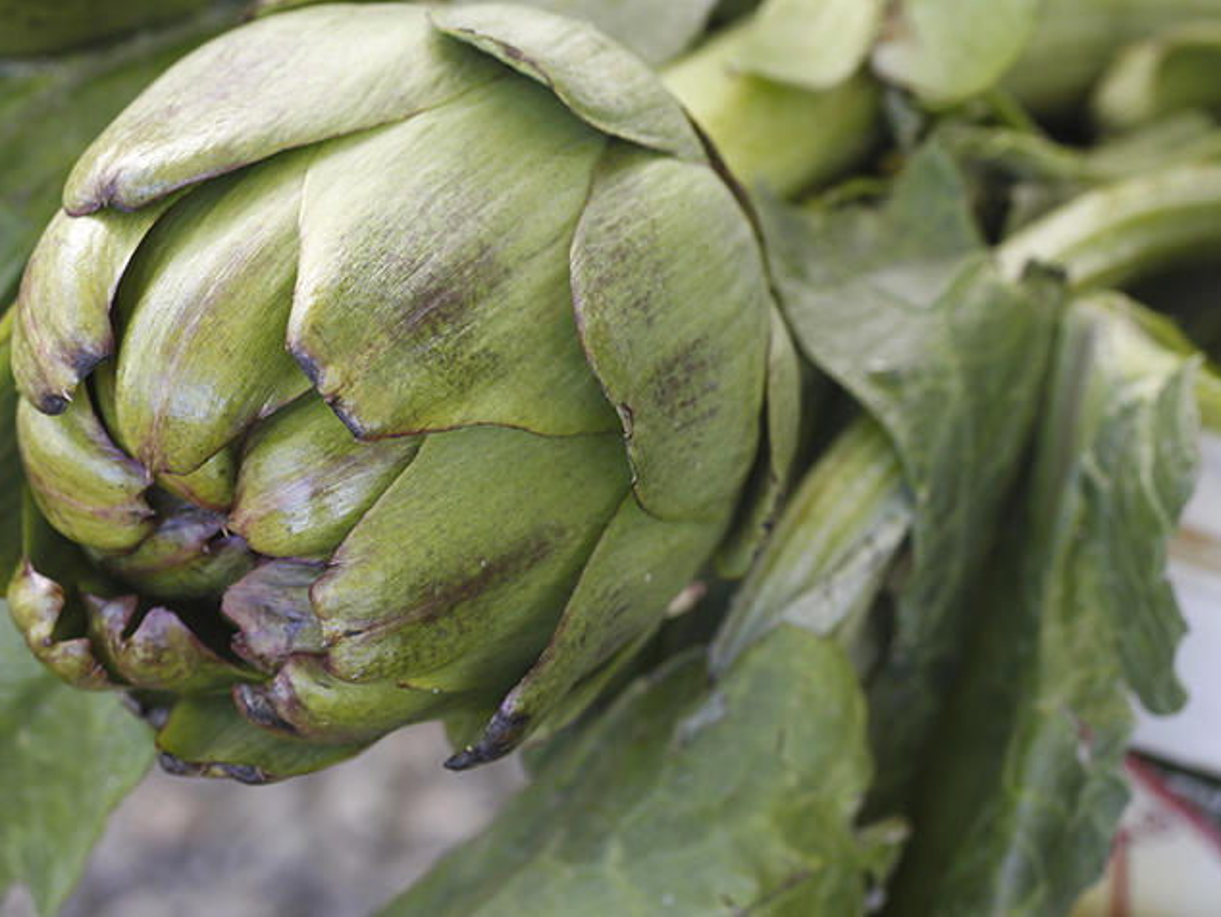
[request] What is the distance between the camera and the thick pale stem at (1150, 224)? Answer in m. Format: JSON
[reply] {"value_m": 0.27}
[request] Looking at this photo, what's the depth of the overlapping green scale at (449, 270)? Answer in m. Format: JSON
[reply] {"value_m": 0.18}
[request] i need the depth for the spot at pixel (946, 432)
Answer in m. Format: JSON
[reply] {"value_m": 0.24}
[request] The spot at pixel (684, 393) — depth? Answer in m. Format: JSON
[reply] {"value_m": 0.19}
